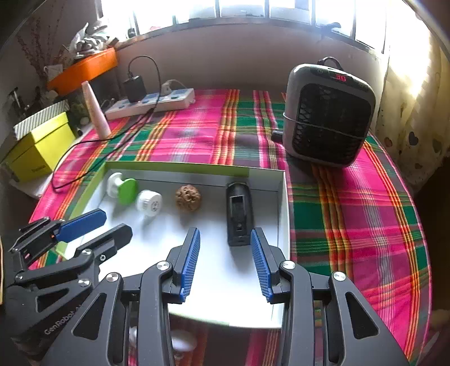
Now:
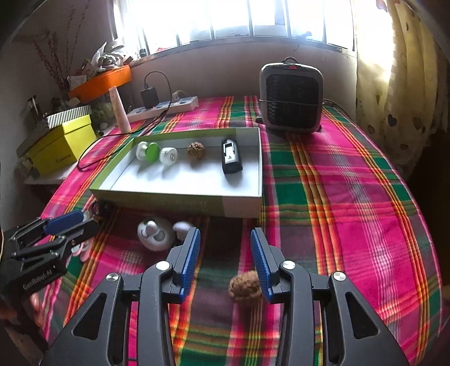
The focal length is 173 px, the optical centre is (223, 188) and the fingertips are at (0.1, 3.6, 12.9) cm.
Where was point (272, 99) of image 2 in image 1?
[304, 121]
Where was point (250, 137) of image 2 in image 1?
[269, 181]
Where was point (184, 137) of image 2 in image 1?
[173, 170]
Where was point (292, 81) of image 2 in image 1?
[336, 98]
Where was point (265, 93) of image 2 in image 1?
[296, 109]
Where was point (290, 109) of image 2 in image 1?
[325, 135]
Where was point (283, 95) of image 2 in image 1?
[319, 115]
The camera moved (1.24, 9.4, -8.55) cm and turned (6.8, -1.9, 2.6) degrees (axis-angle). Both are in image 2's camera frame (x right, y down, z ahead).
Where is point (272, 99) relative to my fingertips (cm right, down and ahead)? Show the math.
Same point in image 1: (304, 121)
Lens distortion: too large to triangulate
Depth ≈ 26.9 cm
Right of the camera ≈ 8.7 cm
Down from the camera ≈ -15.8 cm
Offset = (right, down, depth) - fingertips = (8.7, -15.8, 26.9) - (0.1, 3.6, 12.9) = (8.6, -19.4, 14.0) cm
If I closed now, would that point be between the fingertips? no
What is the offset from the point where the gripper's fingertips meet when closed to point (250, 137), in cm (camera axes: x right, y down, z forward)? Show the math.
Same point in image 1: (269, 181)
Lens distortion: small
Corrected for the turn = (269, 181) rotated by (-6.8, 1.9, -2.6) degrees = (275, 199)
Disparity in y = 199 - 137 = 62 px
Pixels from centre = 199 - 188 = 11 px
Depth = (focal length * move down - pixels from centre * move ahead) / disparity = (173 * 9.4 - 11 * (-8.55)) / 62 = (1626.2 - (-94.05)) / 62 = 1720.25 / 62 = 27.7 cm
Right of the camera ≈ 4.5 cm
Down from the camera ≈ -8.5 cm
Offset = (right, down, depth) - fingertips = (4.5, -8.5, 27.7) - (0.1, 3.6, 12.9) = (4.4, -12.1, 14.8) cm
If I closed now, would that point be between the fingertips? no
